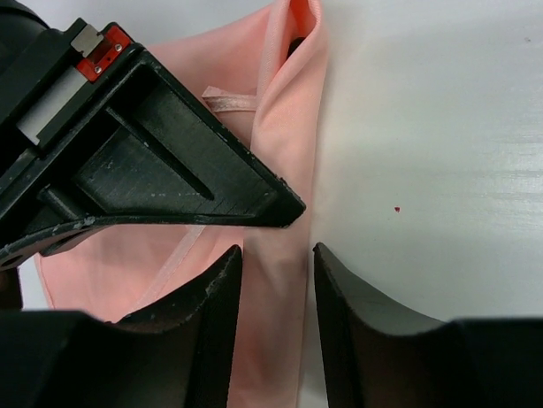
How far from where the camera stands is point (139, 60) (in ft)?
0.391

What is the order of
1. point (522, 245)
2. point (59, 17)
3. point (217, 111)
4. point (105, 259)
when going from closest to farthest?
point (522, 245)
point (217, 111)
point (105, 259)
point (59, 17)

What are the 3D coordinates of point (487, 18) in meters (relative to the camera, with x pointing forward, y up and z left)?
(0.124, 0.068, -0.079)

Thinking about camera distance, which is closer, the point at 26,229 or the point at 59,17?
the point at 26,229

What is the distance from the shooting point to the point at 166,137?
13.1 centimetres

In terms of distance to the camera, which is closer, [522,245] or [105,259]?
[522,245]

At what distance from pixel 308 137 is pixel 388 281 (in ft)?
0.226

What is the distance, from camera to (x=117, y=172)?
13.1 centimetres

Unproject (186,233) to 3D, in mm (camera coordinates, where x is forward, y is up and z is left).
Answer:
(201, -17, 49)

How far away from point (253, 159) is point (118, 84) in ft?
0.174

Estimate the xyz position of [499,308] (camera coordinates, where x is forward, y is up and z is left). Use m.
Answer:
(0.114, -0.035, -0.077)

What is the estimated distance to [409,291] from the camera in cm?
13.1

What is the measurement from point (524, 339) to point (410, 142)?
0.377 feet

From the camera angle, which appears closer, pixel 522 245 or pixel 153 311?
pixel 153 311

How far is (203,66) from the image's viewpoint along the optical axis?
197mm

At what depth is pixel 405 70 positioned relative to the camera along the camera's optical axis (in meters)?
0.139

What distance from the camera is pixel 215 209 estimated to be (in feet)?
0.442

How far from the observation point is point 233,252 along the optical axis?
13.5 cm

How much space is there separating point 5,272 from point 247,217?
0.450 ft

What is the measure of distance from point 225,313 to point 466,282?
8.6cm

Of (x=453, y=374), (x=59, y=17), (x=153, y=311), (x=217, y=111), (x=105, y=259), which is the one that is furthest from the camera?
(x=59, y=17)

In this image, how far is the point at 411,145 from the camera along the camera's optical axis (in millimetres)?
135

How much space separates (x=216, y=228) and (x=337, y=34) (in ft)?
0.368
